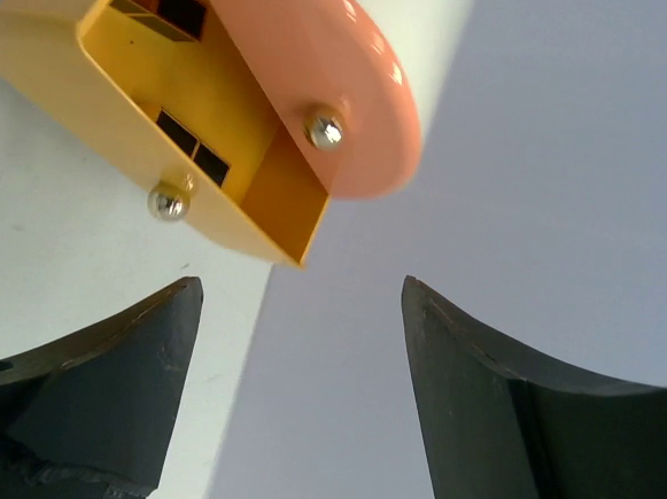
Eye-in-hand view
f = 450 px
What about the silver knob at (167,201), within 70 millimetres of the jaw tips? True or false? -> False
